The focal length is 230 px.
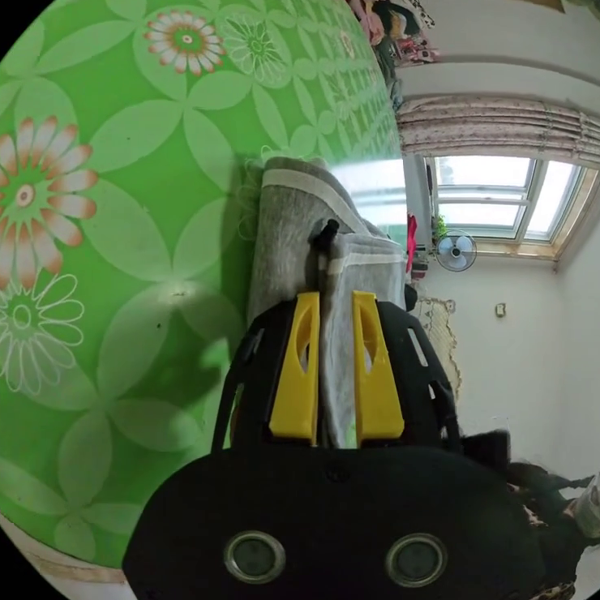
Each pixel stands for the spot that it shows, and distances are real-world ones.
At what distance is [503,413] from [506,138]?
11.718 feet

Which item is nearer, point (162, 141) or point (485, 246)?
point (162, 141)

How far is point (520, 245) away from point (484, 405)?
2.739 metres

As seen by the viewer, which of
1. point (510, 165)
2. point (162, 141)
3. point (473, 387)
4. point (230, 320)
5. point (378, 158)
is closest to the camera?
point (162, 141)

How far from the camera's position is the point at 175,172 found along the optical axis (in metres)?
0.119

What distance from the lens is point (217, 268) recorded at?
0.157m

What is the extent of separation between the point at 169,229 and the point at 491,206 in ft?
13.188

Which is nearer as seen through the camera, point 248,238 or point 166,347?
point 166,347

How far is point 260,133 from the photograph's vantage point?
17.1 centimetres

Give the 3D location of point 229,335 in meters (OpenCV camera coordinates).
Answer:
(-0.054, 0.027, 0.170)

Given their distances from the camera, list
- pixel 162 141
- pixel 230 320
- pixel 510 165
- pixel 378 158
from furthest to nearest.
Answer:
pixel 510 165, pixel 378 158, pixel 230 320, pixel 162 141

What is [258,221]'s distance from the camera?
184 millimetres

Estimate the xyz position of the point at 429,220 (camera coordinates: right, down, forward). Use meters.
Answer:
(1.796, -1.138, 2.746)

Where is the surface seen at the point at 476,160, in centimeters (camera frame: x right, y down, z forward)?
(220.6, -183.1, 200.5)

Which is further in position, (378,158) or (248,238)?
(378,158)

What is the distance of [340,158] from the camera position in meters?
0.307

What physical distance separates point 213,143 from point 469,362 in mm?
3831

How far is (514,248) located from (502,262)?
1.105 feet

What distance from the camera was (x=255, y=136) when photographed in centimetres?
16.8

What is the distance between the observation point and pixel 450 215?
3007 mm

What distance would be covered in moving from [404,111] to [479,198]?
73.43 inches

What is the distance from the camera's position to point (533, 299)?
7.896 ft

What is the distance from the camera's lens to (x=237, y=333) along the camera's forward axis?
0.177 meters
